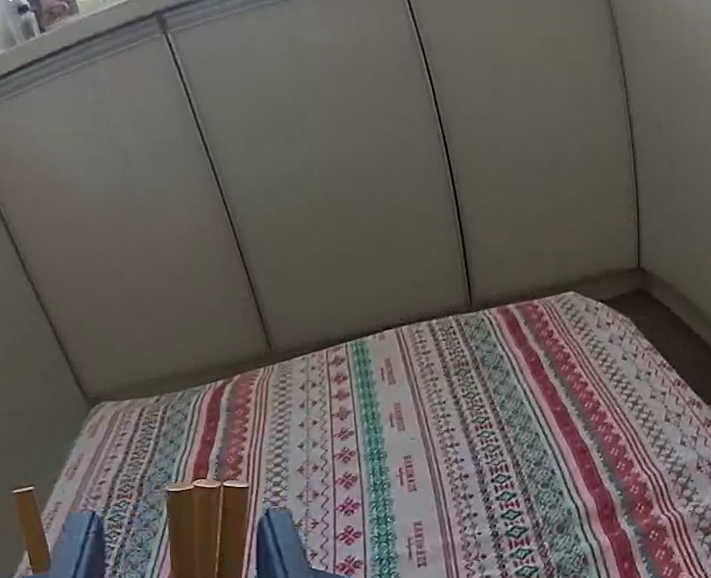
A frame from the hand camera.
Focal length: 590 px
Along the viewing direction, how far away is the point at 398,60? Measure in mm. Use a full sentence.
Looking through the camera, the point at 398,60 is about 953 mm away.

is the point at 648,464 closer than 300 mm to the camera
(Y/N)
N

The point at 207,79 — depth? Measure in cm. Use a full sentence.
The point at 207,79 sits 91.7 cm from the camera.

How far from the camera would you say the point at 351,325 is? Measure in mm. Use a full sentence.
Relative to the camera, the point at 351,325 sits at a depth of 1130 mm.

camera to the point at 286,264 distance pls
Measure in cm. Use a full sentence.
Measured from the camera, the point at 286,264 is 106.2 cm away.

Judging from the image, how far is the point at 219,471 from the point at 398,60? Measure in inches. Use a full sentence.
The point at 219,471 and the point at 398,60 are 29.6 in apart.

